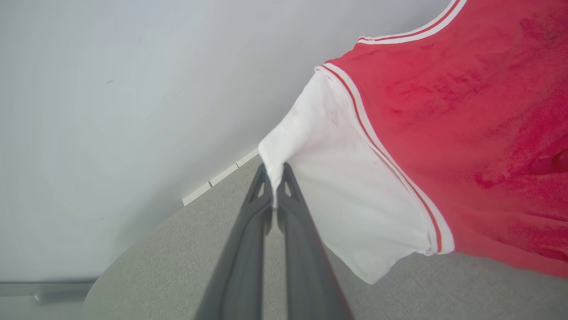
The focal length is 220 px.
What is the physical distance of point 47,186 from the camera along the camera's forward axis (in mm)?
387

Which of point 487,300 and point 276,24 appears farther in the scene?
point 276,24

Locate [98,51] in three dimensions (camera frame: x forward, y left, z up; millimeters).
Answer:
(288, 255, 140)

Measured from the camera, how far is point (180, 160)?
502mm

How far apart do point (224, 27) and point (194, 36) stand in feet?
0.159

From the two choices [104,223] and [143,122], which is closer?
[143,122]

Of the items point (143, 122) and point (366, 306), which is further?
point (143, 122)

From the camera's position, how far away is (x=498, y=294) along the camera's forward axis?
0.645ft

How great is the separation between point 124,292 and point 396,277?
35.7 cm

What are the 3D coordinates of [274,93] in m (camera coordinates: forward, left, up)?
(0.487, 0.021, 0.134)

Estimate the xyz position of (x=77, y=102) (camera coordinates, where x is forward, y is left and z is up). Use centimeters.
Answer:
(32.0, 31.6, 7.8)

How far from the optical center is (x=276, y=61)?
1.403 ft

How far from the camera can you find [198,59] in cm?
35.9

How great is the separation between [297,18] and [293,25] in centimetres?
1.3

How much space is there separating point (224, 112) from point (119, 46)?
20.8 centimetres

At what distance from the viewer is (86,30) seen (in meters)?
0.265

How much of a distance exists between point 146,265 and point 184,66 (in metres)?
0.313

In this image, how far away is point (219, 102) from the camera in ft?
1.441

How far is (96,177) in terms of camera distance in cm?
42.7

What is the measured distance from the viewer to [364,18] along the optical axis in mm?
447

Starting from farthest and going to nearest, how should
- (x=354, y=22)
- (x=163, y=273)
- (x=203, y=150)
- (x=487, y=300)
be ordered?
1. (x=203, y=150)
2. (x=354, y=22)
3. (x=163, y=273)
4. (x=487, y=300)

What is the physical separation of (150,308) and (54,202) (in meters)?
0.316

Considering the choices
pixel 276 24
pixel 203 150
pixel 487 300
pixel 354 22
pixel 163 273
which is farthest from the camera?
pixel 203 150
